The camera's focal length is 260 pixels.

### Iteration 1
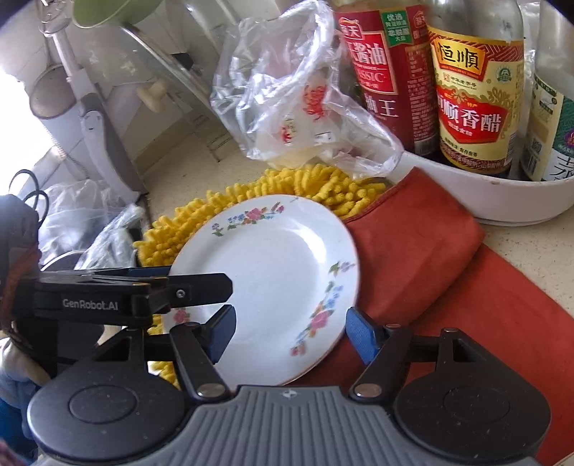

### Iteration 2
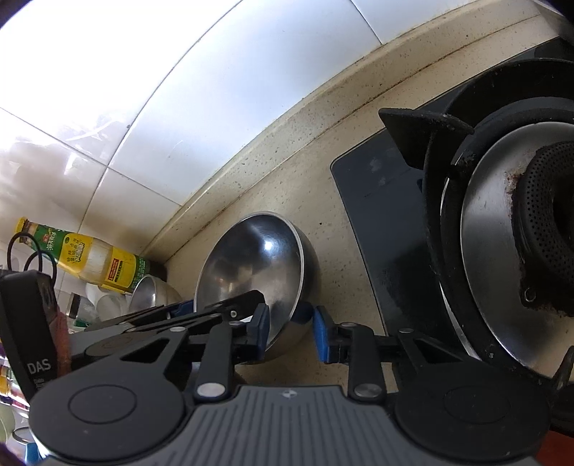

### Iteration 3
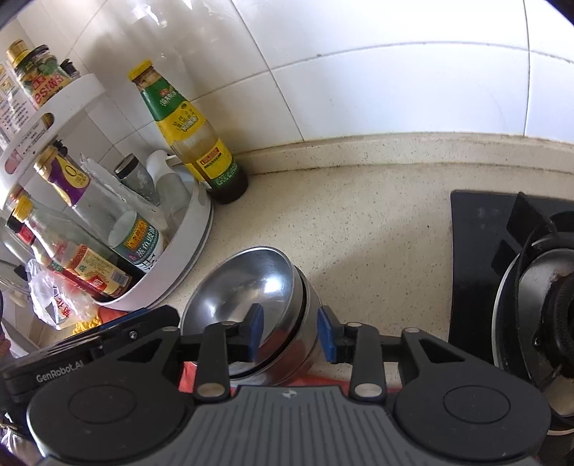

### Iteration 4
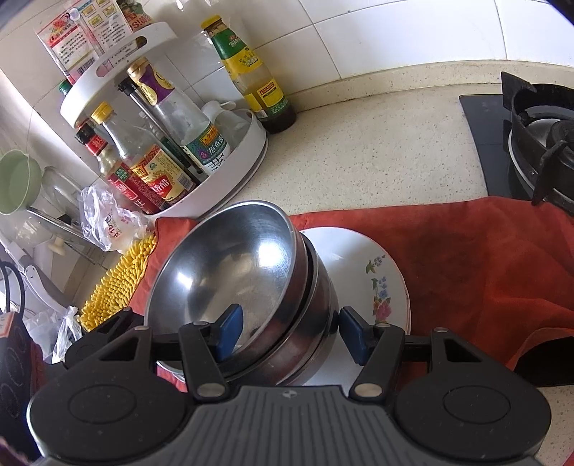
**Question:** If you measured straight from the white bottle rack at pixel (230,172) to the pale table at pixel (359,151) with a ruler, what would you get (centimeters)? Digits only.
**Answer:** 19.9

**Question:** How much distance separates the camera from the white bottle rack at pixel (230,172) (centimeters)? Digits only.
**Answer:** 40.3

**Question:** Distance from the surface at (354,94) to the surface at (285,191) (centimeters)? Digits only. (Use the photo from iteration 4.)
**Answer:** 25.5

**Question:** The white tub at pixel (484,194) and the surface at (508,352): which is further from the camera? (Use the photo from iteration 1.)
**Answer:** white tub at pixel (484,194)

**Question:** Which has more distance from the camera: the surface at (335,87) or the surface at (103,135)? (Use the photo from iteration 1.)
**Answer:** surface at (103,135)

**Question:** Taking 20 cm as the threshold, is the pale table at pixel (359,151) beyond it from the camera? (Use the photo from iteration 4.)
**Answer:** Yes

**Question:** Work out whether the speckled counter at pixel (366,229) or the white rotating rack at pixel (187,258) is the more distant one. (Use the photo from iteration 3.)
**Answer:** white rotating rack

